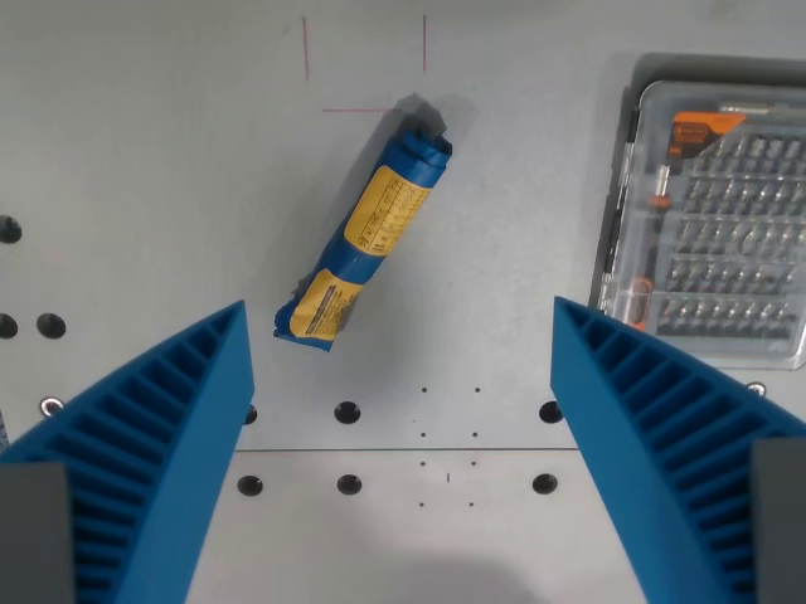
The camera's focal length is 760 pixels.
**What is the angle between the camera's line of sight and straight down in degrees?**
25

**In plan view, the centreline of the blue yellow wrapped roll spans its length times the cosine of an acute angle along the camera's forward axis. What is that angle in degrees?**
34

